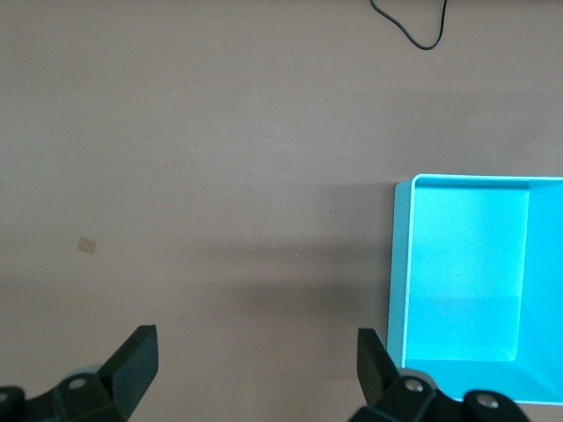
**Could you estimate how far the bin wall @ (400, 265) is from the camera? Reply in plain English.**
The bin wall @ (400, 265) is at a depth of 513mm.

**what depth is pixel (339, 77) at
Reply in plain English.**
The camera sees pixel (339, 77) at a depth of 550mm.

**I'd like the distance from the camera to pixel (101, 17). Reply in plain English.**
From the viewpoint of this photo, pixel (101, 17) is 548mm away.

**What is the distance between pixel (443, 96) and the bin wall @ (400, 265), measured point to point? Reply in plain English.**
The vector from pixel (443, 96) to the bin wall @ (400, 265) has a length of 284mm.

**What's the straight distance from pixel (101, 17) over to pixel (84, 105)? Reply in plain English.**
The real-world distance between pixel (101, 17) and pixel (84, 105) is approximately 144mm.

